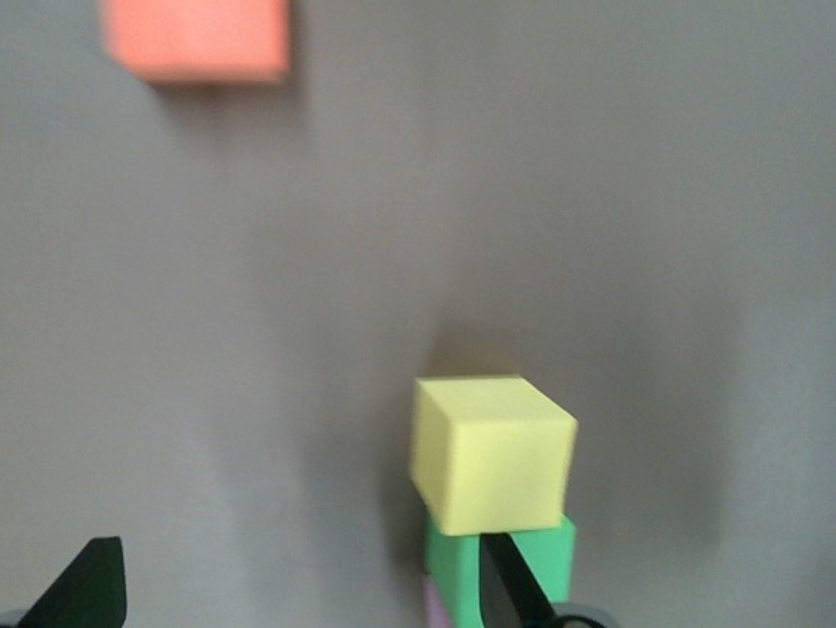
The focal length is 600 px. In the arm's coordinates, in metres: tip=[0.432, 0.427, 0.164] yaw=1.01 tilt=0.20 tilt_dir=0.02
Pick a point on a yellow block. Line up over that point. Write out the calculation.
Yellow block: pixel (491, 455)
Spot straight below the gripper: (283, 351)
Offset right in the image ≈ 0.088 m
Offset up in the image ≈ -0.027 m
Image right, in the arm's axes = (cos(yaw), sin(yaw)) = (cos(1.01), sin(1.01)) = (0.532, 0.847)
Image up, in the arm's axes = (-sin(yaw), cos(yaw)) = (-0.847, 0.532)
Move = offset right · image right + offset up · image up = 0.088 · (0.532, 0.847) + (-0.027) · (-0.847, 0.532) = (0.070, 0.060) m
Goal = tip + move = (0.432, 0.427) + (0.070, 0.060) = (0.502, 0.487) m
Distance to move = √(0.070² + 0.060²) = 0.092 m
Lined up to begin with (within 0.02 m)? 0.092 ≥ 0.02, so no
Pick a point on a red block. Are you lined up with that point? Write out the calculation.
Red block: pixel (190, 14)
Spot straight below the gripper: (283, 351)
Offset right in the image ≈ -0.030 m
Offset up in the image ≈ 0.153 m
Image right, in the arm's axes = (cos(yaw), sin(yaw)) = (cos(1.01), sin(1.01)) = (0.532, 0.847)
Image up, in the arm's axes = (-sin(yaw), cos(yaw)) = (-0.847, 0.532)
Move = offset right · image right + offset up · image up = -0.030 · (0.532, 0.847) + 0.153 · (-0.847, 0.532) = (-0.146, 0.056) m
Goal = tip + move = (0.432, 0.427) + (-0.146, 0.056) = (0.286, 0.483) m
Distance to move = √((-0.146)² + 0.056²) = 0.156 m
Lined up (within 0.02 m)? 0.156 ≥ 0.02, so no
